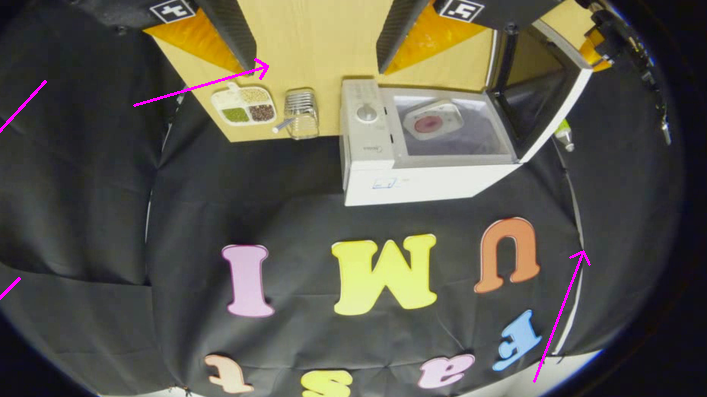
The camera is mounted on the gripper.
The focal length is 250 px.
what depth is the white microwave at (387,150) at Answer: Estimated at 0.442 m.
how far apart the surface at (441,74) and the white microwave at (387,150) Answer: Around 0.290 m, point to point.
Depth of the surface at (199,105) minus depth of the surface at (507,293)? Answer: Roughly 0.191 m.
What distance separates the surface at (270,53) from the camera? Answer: About 0.391 m from the camera.
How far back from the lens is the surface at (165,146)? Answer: Approximately 0.822 m.
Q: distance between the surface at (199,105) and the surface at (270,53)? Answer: Best guess: 0.750 m.
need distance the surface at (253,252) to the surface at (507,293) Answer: About 0.923 m.
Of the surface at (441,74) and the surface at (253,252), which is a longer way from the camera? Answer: Farther: the surface at (253,252)
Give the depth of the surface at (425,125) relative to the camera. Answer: The depth is 0.630 m.
